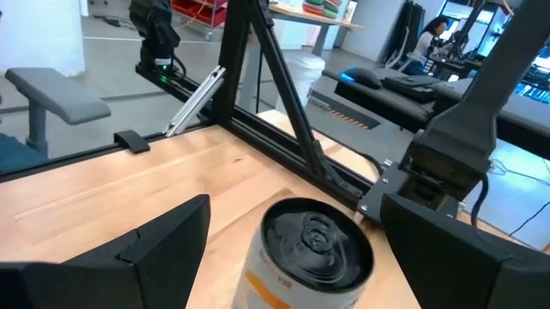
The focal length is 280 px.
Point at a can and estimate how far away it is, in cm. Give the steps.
Location: (310, 258)
Edges: (247, 253), (372, 253)
Size in the image = 372 - 247 = 125 px
Physical size ≈ 5.8 cm
Depth = focal length * physical size / size in the image = 280 * 5.8 / 125 = 13.0 cm
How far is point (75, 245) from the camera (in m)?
0.257
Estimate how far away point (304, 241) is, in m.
0.125
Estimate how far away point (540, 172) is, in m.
3.076
